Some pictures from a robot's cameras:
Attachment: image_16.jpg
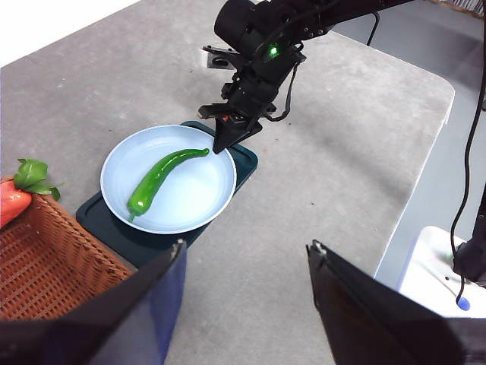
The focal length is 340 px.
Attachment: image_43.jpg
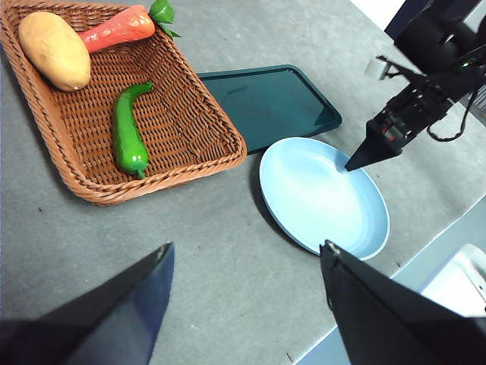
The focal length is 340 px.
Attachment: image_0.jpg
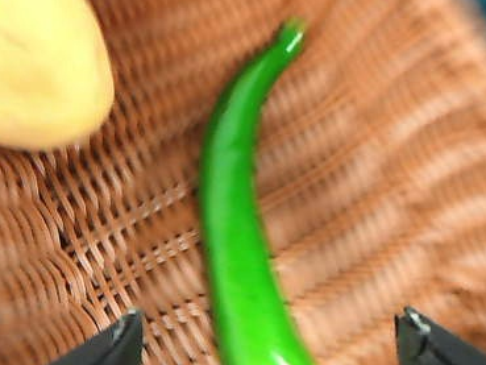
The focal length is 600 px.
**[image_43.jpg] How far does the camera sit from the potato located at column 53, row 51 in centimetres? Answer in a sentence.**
Its depth is about 35.7cm.

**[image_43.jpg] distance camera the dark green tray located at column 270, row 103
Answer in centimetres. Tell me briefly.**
56.7cm or so.

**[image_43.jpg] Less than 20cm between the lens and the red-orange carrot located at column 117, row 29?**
no

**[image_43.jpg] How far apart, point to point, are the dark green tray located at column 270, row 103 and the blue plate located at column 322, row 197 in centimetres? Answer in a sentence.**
It's about 18.5cm.

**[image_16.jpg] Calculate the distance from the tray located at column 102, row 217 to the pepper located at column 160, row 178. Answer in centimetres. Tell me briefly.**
Just about 9.8cm.

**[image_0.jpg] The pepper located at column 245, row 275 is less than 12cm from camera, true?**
no

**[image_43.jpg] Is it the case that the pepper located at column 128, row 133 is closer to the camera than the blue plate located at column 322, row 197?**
yes

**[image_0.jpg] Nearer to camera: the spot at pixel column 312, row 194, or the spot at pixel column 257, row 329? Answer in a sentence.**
The nearer one is the spot at pixel column 257, row 329.

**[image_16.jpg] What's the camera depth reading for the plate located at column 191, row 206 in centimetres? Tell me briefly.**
52.4cm or so.

